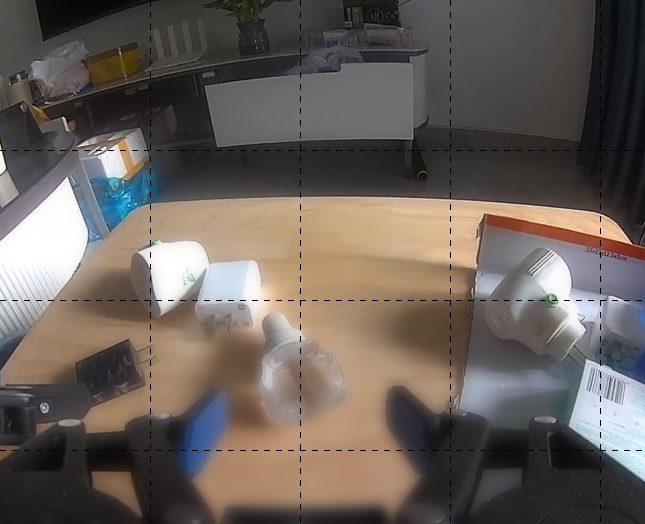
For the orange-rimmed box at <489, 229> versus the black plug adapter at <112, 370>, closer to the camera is the black plug adapter.
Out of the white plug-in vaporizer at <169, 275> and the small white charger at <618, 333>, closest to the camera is the small white charger.
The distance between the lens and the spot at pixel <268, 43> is 123.2 centimeters.
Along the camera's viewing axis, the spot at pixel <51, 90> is 119.7 centimeters out.
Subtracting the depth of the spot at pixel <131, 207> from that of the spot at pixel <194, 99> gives 33.9 centimeters.
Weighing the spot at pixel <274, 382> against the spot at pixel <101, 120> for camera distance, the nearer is the spot at pixel <274, 382>.
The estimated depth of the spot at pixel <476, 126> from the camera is 148.6 centimeters.
